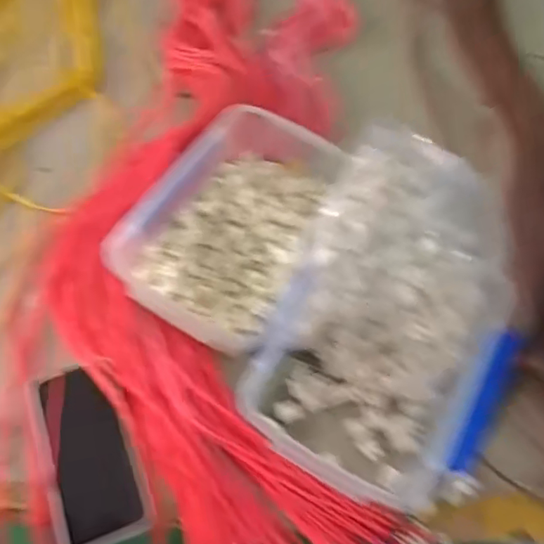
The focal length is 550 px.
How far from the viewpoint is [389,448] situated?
1.686 ft

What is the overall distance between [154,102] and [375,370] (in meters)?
0.42

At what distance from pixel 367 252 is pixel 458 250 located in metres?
0.09

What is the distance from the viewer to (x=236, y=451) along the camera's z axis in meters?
0.50

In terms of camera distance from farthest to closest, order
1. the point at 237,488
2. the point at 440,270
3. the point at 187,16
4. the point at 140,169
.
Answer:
1. the point at 187,16
2. the point at 140,169
3. the point at 440,270
4. the point at 237,488

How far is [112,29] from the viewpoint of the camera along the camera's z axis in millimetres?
796

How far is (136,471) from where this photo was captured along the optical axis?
490 mm

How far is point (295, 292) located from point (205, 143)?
0.20 m

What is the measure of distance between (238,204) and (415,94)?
1.186 feet

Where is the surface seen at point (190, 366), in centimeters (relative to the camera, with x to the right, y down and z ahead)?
(-7.8, 9.1, 53.2)

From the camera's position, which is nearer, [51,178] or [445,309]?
[445,309]

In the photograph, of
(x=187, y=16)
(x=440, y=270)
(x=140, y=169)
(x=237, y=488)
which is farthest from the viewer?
(x=187, y=16)

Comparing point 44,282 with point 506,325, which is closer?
point 506,325

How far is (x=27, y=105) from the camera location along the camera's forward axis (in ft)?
2.23

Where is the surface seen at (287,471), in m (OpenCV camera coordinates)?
(0.014, 0.179, 0.492)

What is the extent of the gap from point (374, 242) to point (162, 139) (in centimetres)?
29.6

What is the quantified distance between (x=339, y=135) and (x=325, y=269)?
0.30m

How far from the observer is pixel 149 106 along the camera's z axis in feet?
2.24

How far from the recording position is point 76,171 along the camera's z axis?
25.96 inches

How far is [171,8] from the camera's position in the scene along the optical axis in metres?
0.78

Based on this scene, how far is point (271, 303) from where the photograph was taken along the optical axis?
1.739 ft

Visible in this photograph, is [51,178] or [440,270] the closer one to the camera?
[440,270]

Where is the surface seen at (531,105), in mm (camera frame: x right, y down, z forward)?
(356, -228, 756)
